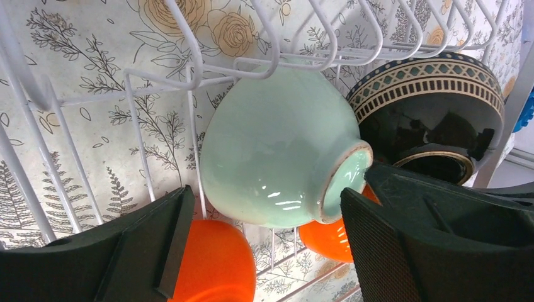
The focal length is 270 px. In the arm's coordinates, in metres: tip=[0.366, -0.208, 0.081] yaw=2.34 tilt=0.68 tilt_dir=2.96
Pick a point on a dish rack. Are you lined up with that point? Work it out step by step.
Dish rack: at (47, 100)
Where the gripper would land if it went straight down: (264, 187)
Gap right in the picture ≈ -0.087 m
Gap up in the picture ≈ 0.045 m
Picture right, in the arm's axes = (cos(yaw), sin(yaw)) = (cos(2.34), sin(2.34)) = (-0.696, 0.718)
Picture up, in the arm's axes = (-sin(yaw), cos(yaw)) = (-0.718, -0.696)
Move = gap right · picture right + gap up · picture up = -0.087 · (-0.696, 0.718) + 0.045 · (-0.718, -0.696) = (0.028, -0.094) m
Goal = tip + move = (0.366, -0.208) + (0.028, -0.094) = (0.394, -0.302) m
Length of the move = √(0.028² + (-0.094)²) = 0.098 m
Lined up (within 0.02 m)? 0.098 ≥ 0.02, so no
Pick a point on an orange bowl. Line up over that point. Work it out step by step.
Orange bowl: at (217, 268)
Where the gripper would land if it went straight down: (264, 187)
Gap right in the picture ≈ -0.028 m
Gap up in the picture ≈ -0.061 m
Picture right, in the arm's axes = (cos(yaw), sin(yaw)) = (cos(2.34), sin(2.34)) = (-0.696, 0.718)
Picture up, in the arm's axes = (-sin(yaw), cos(yaw)) = (-0.718, -0.696)
Move = gap right · picture right + gap up · picture up = -0.028 · (-0.696, 0.718) + (-0.061) · (-0.718, -0.696) = (0.063, 0.022) m
Goal = tip + move = (0.366, -0.208) + (0.063, 0.022) = (0.429, -0.186) m
Length of the move = √(0.063² + 0.022²) = 0.067 m
Lined up to begin with (within 0.02 m)? 0.067 ≥ 0.02, so no
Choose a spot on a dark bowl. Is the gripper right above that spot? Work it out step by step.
Dark bowl: at (427, 103)
Where the gripper would land if it went straight down: (264, 187)
Gap right in the picture ≈ 0.101 m
Gap up in the picture ≈ 0.038 m
Picture right, in the arm's axes = (cos(yaw), sin(yaw)) = (cos(2.34), sin(2.34)) = (-0.696, 0.718)
Picture up, in the arm's axes = (-sin(yaw), cos(yaw)) = (-0.718, -0.696)
Move = gap right · picture right + gap up · picture up = 0.101 · (-0.696, 0.718) + 0.038 · (-0.718, -0.696) = (-0.098, 0.046) m
Goal = tip + move = (0.366, -0.208) + (-0.098, 0.046) = (0.268, -0.162) m
Length of the move = √((-0.098)² + 0.046²) = 0.108 m
Lined up (within 0.02 m)? 0.108 ≥ 0.02, so no
